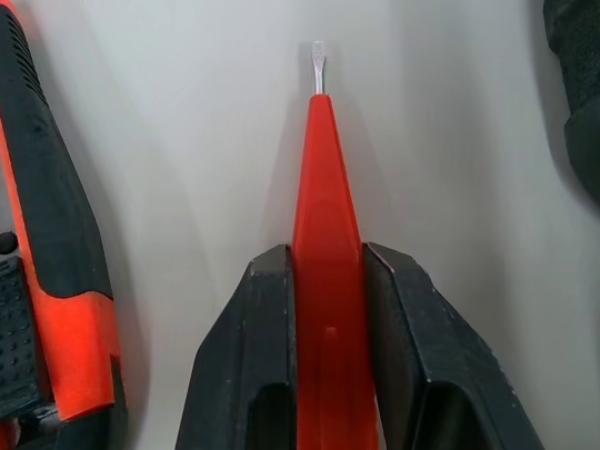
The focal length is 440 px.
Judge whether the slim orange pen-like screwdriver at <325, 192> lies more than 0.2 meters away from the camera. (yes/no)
no

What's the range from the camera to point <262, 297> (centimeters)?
7.3 centimeters

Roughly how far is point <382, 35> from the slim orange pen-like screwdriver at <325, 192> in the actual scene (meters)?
0.051 meters

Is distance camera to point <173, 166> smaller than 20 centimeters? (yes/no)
yes

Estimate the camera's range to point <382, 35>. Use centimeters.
11.6 centimeters

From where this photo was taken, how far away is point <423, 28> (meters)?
0.117 meters

